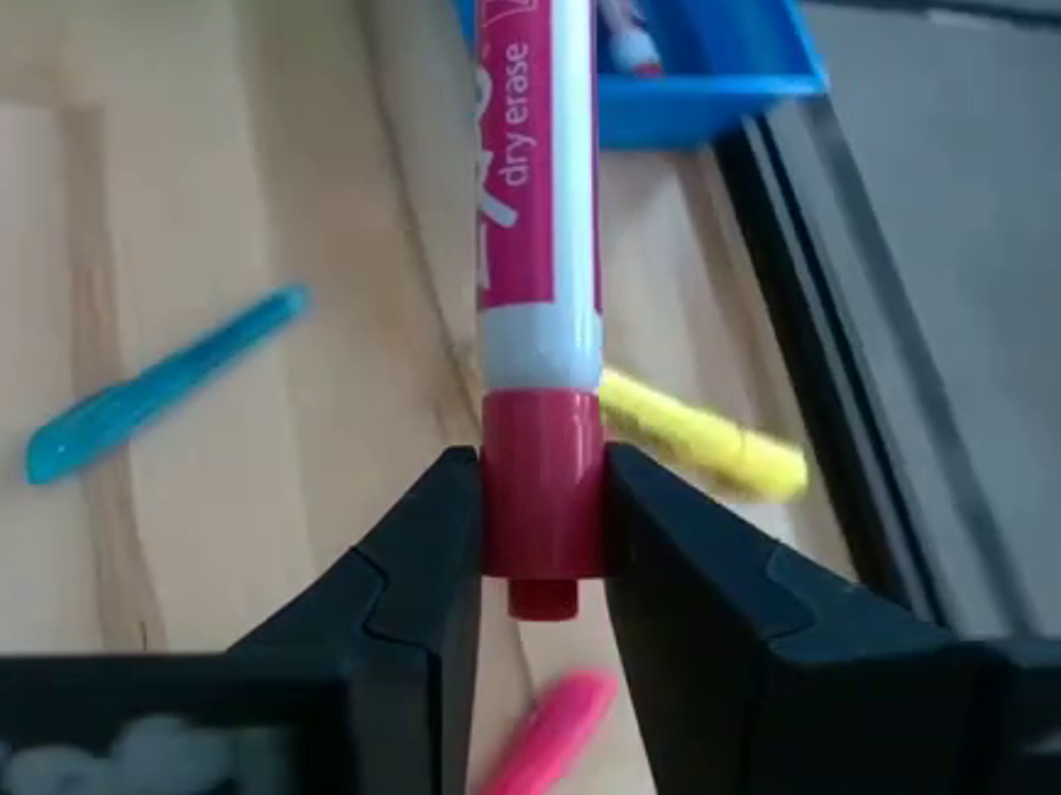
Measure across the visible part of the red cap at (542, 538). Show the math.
Actual size ~ 2.8 cm
Edge pixels: (542, 390), (542, 620)
Size in the image = 620 - 390 = 230 px
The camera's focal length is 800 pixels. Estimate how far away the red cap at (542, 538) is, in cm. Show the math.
Distance = focal length * actual size / size in the image = 800 * 2.8 / 230 = 9.7 cm
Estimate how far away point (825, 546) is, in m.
0.28
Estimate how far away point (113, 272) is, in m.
0.23
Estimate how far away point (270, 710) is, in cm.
3.5
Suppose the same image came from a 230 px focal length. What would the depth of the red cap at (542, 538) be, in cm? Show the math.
Distance = focal length * actual size / size in the image = 230 * 2.8 / 230 = 2.8 cm
